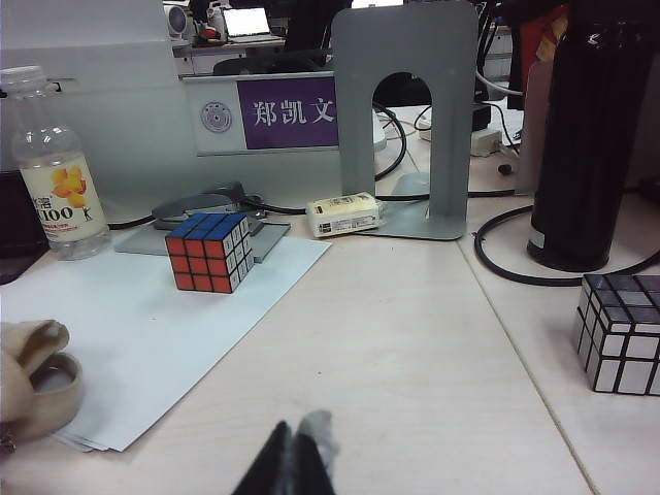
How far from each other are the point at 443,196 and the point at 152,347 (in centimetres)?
34.9

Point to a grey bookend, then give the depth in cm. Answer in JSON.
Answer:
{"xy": [408, 113], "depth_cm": 105.9}

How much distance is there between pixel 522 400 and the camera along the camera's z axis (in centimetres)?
30.4

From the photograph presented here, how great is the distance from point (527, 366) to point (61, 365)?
0.34 metres

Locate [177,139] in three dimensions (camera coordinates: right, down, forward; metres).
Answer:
(-0.190, -0.128, 0.565)

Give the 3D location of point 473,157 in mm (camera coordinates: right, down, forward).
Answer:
(226, -145, 769)

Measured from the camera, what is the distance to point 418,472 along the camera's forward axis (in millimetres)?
263

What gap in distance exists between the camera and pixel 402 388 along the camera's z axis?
32.1cm

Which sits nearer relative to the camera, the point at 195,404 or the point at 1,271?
the point at 195,404

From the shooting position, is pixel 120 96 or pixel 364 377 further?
pixel 120 96

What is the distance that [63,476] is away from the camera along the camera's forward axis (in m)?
0.28

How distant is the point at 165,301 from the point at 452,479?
29.6 cm

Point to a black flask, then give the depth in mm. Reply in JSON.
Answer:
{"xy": [588, 135], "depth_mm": 389}

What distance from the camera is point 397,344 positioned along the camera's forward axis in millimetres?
361

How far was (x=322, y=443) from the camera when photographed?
0.931ft

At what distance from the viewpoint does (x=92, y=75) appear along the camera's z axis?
0.67m

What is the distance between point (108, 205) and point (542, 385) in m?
0.54

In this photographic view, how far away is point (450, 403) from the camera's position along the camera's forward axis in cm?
30.6

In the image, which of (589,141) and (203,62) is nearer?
(589,141)

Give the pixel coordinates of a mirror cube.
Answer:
(622, 331)
